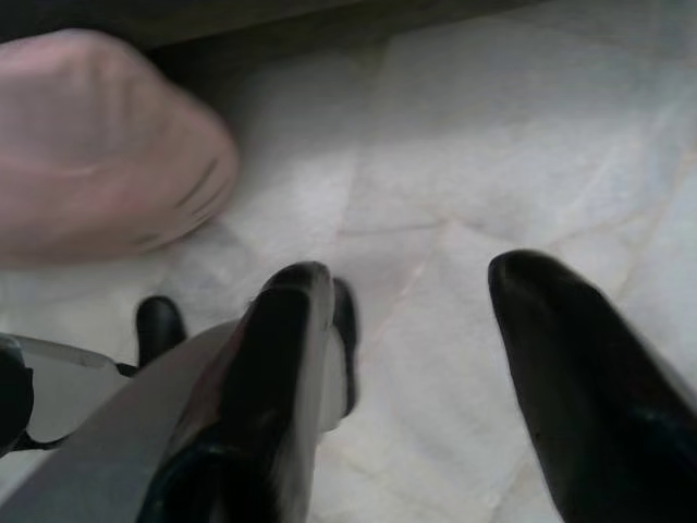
How much distance separates the camera from the spot at pixel (192, 313)? A rough figure will do.
around 25 inches
Determine whether the spot at pixel (153, 78) is positioned farther from the camera than the spot at pixel (596, 136). Return a boolean.
false
From this vantage point, how far off is the spot at pixel (469, 301)? A rough figure will do.
around 23 inches
How far away from the viewer does the spot at pixel (298, 203) sit? A rough figure will do.
around 24 inches
If I'm looking through this camera, how far away is the spot at pixel (503, 168)? A rough figure will do.
around 22 inches
From where this photo was taken, how far away is the spot at pixel (524, 109)? A rough figure will do.
around 22 inches
